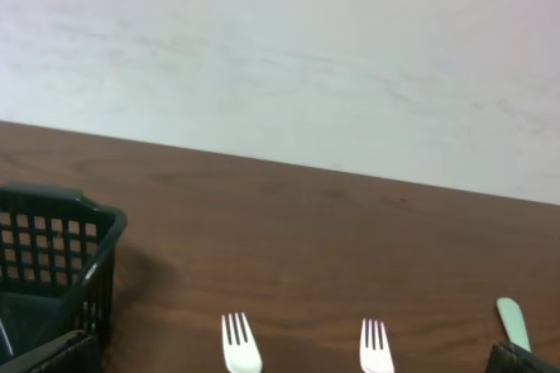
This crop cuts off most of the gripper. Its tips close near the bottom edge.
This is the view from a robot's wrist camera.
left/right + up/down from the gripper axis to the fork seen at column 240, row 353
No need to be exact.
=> It's 4 centimetres to the left and 15 centimetres down in the gripper's frame.
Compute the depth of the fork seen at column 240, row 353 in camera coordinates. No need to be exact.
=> I'd say 31 centimetres.
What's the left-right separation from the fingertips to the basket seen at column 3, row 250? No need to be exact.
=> 21 centimetres to the left.
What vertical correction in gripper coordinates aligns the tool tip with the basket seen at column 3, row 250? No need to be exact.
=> Move 8 centimetres down.
